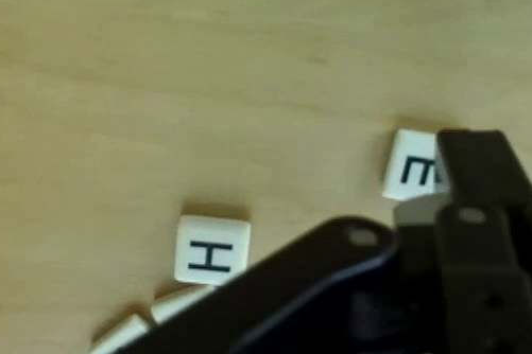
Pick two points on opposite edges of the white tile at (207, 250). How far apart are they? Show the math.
Actual size ~ 1.9 cm
Edges: (176, 247), (247, 255)
Size in the image = sqrt((247 - 176)**2 + (255 - 247)**2) = 71 px
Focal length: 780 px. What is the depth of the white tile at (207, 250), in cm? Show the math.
Depth = focal length * actual size / size in the image = 780 * 1.9 / 71 = 20.9 cm
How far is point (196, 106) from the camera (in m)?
0.194
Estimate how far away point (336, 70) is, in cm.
19.2
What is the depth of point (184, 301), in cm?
21.4
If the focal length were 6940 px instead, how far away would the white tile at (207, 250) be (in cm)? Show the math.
Depth = focal length * actual size / size in the image = 6940 * 1.9 / 71 = 185.7 cm
